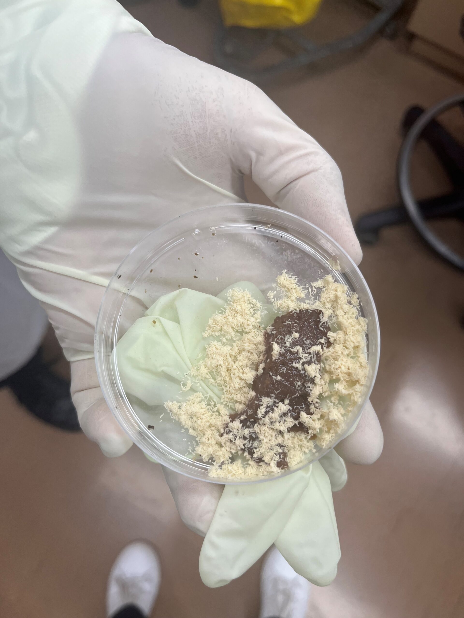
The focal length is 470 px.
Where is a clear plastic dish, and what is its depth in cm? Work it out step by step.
Location: (211, 270)
Edges: (107, 399), (305, 221)
Apparent size = sqrt((305 - 107)^2 + (399 - 221)^2) = 266 px
Real size ≈ 8.6 cm
Distance = focal length * real size / apparent size = 470 * 8.6 / 266 = 15.2 cm
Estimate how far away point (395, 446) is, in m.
0.205
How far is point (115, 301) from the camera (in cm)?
14.9
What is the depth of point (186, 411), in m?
0.134
